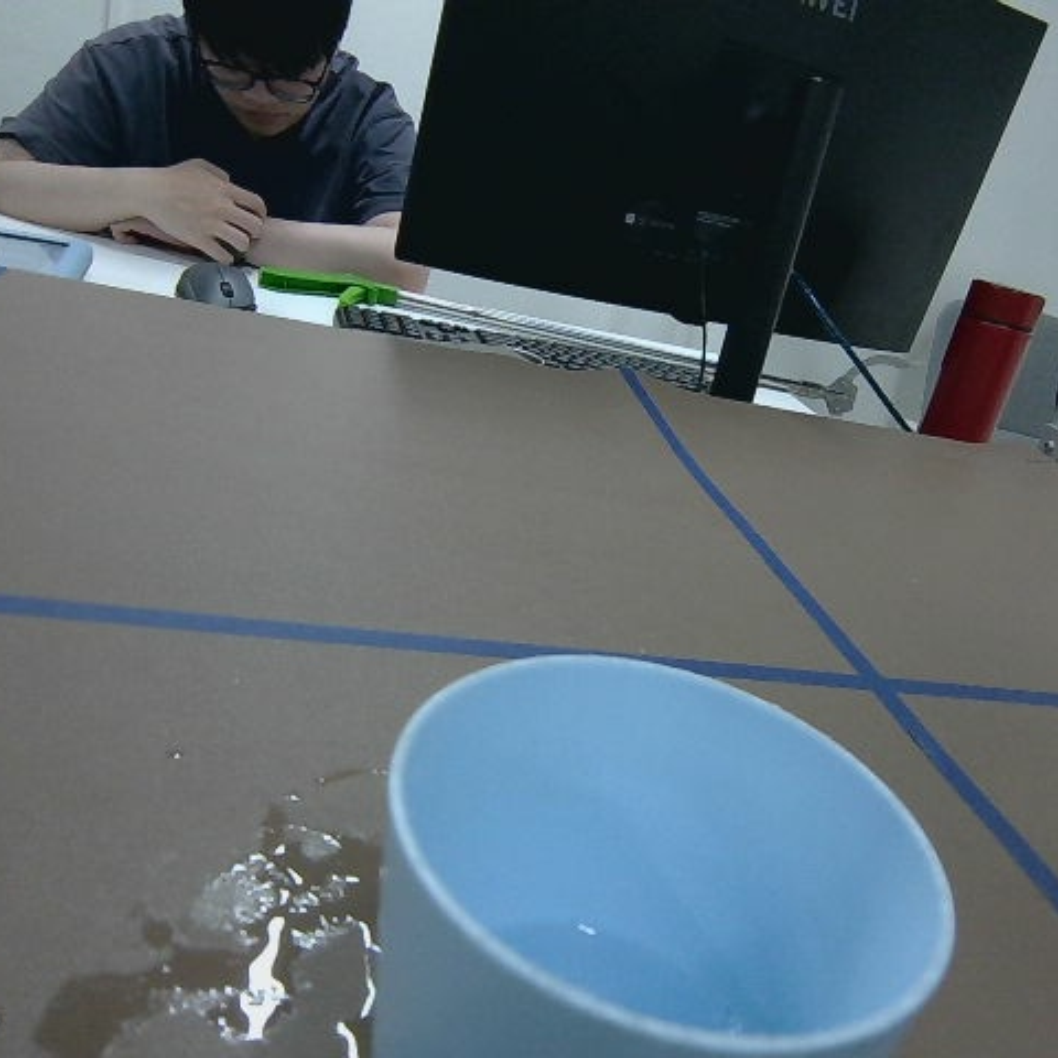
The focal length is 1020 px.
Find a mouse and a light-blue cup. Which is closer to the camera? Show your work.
Mouse: pixel (217, 285), depth ~ 101.6 cm
Light-blue cup: pixel (642, 869), depth ~ 17.7 cm
Depths: 17.7 < 101.6
Closer: light-blue cup
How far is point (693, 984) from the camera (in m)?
0.174
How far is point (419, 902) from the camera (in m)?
0.112
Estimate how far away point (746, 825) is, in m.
0.168
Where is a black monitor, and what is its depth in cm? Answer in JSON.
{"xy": [657, 155], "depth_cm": 80.0}
